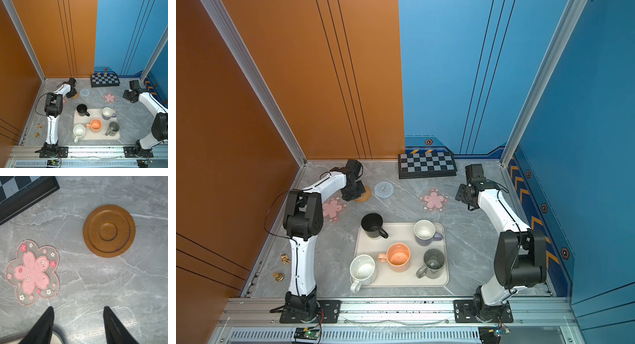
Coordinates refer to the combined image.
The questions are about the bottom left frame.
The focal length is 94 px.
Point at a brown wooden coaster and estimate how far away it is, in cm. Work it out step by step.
Pixel: (109, 231)
Opposite edges: (90, 249), (128, 212)
Size in pixels = √((128 - 90)² + (249 - 212)²) = 53 px
Real size ≈ 11.0 cm
Depth = focal length × real size / size in pixels = 94 × 11.0 / 53 = 19.5 cm
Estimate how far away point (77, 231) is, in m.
0.23
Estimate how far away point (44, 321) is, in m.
0.07
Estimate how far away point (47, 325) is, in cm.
7.6
